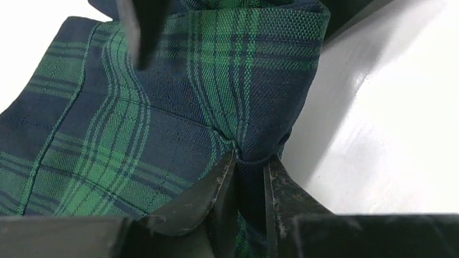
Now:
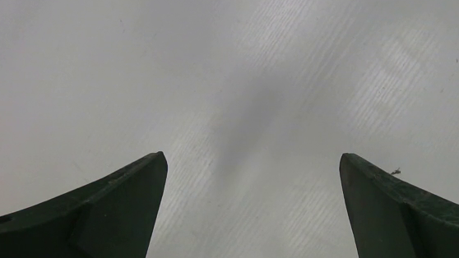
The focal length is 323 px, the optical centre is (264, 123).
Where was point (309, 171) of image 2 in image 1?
out of view
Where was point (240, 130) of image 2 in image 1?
out of view
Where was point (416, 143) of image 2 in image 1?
out of view
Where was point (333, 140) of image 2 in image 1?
out of view
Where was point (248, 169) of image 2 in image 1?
out of view
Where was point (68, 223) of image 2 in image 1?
on the gripper
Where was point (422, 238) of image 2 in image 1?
on the gripper
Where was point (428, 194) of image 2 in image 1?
on the gripper
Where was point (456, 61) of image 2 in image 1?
out of view
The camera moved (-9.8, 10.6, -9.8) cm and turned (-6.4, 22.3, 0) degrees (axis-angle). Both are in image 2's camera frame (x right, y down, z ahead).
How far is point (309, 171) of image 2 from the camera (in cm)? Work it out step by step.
Same point in image 1: out of view, so can't triangulate
Estimated depth ≈ 28.1 cm
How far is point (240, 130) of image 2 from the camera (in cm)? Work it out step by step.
Same point in image 1: out of view, so can't triangulate
Estimated depth ≈ 27.8 cm
